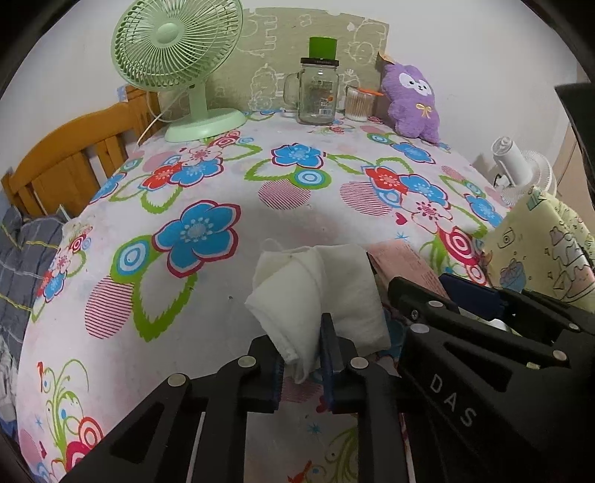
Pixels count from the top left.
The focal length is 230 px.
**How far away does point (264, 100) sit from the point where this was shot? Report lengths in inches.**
17.8 inches.

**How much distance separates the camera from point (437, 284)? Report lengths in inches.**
5.0 inches.

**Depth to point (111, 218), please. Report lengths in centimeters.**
20.1 centimeters.

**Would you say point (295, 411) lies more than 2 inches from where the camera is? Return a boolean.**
True

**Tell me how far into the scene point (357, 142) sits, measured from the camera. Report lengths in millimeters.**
342 millimeters.

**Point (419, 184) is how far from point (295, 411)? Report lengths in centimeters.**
29.3 centimeters.

